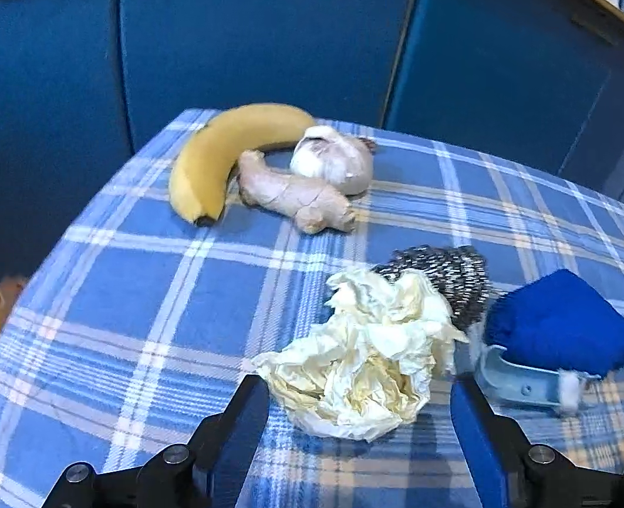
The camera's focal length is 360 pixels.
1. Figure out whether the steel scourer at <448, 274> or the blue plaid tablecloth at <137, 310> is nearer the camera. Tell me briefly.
The steel scourer, I think.
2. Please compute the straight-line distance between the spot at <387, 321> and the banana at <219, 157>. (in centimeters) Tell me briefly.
approx 15.4 cm
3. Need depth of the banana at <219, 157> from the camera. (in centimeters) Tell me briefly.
About 21.8 cm from the camera.
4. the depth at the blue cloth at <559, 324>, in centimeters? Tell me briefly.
I'd estimate 14.4 cm.
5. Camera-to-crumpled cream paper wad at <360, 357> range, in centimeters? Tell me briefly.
I'd say 11.5 cm.
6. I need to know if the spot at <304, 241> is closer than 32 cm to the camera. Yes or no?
yes
